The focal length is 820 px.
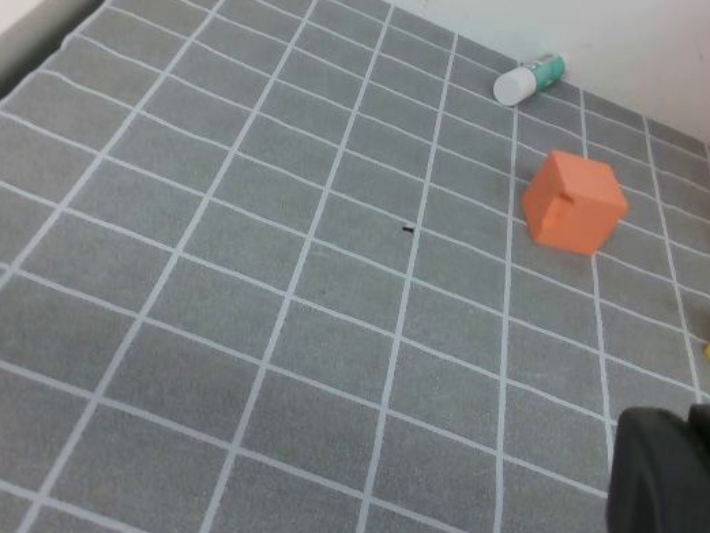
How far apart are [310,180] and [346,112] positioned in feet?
0.24

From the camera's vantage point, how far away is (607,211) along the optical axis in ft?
1.36

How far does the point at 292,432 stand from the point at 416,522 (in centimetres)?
5.3

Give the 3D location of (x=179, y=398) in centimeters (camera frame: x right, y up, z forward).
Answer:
(-6.1, -4.6, 28.5)

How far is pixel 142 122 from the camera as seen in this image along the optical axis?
0.39m

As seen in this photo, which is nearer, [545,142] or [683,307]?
[683,307]

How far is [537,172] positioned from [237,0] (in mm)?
212

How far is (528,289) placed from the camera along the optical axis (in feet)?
1.31

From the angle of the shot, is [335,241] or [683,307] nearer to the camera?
[335,241]

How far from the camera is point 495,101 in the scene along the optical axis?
20.75 inches

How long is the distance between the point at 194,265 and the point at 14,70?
153mm

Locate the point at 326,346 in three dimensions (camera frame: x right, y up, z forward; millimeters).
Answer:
(-11, -32, 326)

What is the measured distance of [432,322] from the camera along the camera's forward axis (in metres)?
0.36

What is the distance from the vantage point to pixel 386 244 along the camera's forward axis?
38.5 cm

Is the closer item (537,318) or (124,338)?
(124,338)

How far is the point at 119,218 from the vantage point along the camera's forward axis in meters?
0.34

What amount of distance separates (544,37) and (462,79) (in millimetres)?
82

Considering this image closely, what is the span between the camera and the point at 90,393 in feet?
0.90

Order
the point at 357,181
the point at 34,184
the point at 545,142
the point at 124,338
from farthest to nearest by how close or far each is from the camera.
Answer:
the point at 545,142 → the point at 357,181 → the point at 34,184 → the point at 124,338

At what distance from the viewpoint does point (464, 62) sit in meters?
0.55

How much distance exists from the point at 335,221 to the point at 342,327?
6.6 centimetres

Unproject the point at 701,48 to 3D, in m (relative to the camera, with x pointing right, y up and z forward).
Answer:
(0.232, 0.147, 0.556)

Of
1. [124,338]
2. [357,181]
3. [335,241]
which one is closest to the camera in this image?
[124,338]
